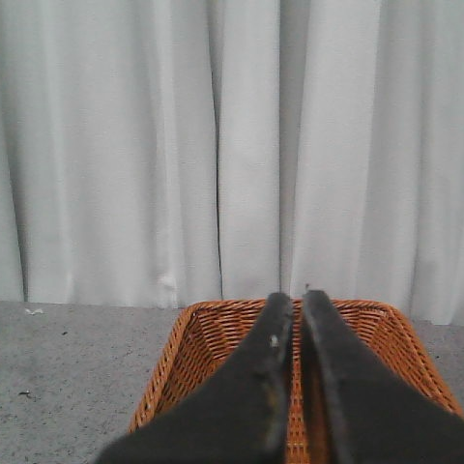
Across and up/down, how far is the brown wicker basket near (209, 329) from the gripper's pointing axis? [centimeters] 9.1 cm to the left, 23.3 cm down
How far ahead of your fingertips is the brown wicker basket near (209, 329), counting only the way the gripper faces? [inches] 13.9 in
